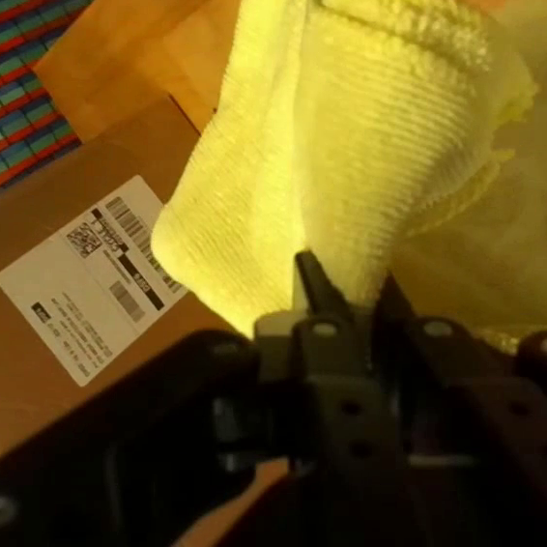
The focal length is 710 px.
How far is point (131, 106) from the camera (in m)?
0.699
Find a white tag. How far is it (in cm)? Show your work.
Location: (91, 289)
Endpoints: (65, 225), (147, 327)
Size in pixels = sqrt((147 - 65)**2 + (327 - 225)**2) = 131 px
True size ~ 10.0 cm
Distance from the camera = focal length * true size / size in pixels = 710 * 10.0 / 131 = 54.2 cm
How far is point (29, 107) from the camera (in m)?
1.015
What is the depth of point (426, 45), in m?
0.149
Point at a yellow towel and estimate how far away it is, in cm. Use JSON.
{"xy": [375, 81], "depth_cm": 15.0}
